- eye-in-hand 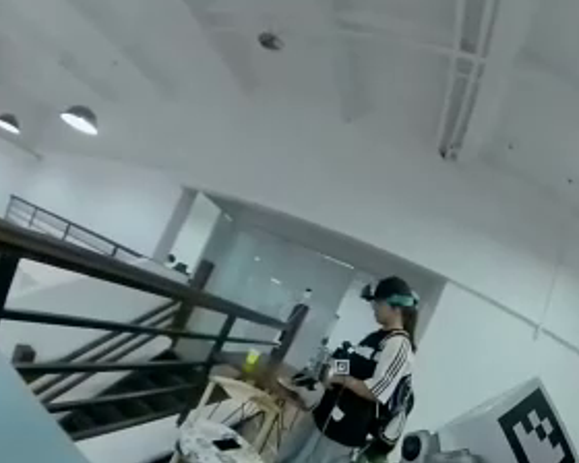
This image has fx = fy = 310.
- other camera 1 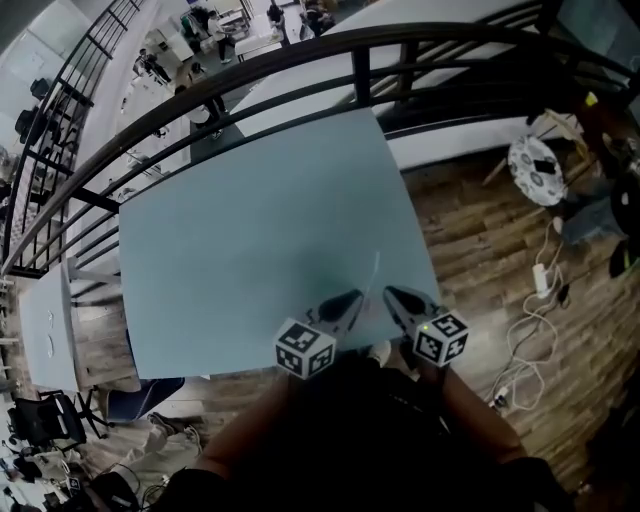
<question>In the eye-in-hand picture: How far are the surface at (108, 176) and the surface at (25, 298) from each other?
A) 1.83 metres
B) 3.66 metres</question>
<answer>B) 3.66 metres</answer>
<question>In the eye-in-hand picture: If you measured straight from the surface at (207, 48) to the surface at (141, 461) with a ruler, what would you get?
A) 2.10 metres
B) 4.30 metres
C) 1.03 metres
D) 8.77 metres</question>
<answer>B) 4.30 metres</answer>
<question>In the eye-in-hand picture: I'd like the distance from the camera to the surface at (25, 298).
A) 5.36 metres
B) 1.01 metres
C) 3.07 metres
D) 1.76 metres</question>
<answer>D) 1.76 metres</answer>
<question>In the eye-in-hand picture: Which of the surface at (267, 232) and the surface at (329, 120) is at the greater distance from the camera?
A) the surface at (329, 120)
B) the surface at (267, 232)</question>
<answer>B) the surface at (267, 232)</answer>
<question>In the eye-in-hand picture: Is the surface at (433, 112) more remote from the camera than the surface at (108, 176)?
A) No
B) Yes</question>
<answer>A) No</answer>
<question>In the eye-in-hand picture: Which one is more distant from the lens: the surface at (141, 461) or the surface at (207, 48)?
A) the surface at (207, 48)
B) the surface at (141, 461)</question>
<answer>A) the surface at (207, 48)</answer>
